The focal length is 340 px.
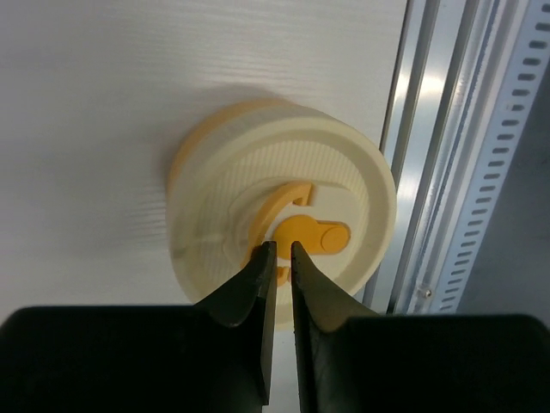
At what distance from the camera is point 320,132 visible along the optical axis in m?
0.145

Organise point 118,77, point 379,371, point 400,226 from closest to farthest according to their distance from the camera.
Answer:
point 379,371 < point 118,77 < point 400,226

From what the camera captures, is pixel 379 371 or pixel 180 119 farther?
pixel 180 119

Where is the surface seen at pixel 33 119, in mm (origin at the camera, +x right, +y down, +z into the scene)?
(-119, -42, 160)

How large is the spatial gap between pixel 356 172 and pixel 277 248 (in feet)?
0.177

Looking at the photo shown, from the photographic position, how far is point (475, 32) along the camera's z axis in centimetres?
21.7

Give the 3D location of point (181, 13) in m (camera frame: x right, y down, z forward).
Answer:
(-0.047, -0.094, 0.162)

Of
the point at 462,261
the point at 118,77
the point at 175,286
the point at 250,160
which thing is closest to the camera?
the point at 250,160

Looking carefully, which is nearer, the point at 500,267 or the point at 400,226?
the point at 400,226

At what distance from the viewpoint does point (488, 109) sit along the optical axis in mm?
248

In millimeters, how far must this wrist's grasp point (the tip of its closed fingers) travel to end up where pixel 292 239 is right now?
12

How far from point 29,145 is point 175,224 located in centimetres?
9.2

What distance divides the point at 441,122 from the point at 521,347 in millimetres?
241

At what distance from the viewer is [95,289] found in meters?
0.209

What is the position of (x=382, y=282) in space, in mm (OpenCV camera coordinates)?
(91, 66, 294)

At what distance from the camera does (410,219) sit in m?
0.273

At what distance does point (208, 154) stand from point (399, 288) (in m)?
0.240

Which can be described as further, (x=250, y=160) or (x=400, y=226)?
(x=400, y=226)

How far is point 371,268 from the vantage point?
18.8 cm

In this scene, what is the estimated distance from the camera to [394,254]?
0.283 meters

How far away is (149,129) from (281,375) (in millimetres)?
243

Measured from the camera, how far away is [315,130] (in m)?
0.144

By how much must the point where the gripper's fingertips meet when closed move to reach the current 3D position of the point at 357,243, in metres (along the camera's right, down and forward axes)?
(0.042, 0.001, 0.035)

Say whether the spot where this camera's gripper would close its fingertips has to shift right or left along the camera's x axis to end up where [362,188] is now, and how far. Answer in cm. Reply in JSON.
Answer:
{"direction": "right", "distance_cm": 4.1}

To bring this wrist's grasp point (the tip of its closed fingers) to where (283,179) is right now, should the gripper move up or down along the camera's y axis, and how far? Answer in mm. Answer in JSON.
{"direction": "up", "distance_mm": 32}

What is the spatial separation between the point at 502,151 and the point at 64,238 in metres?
0.322

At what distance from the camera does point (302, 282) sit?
97 millimetres
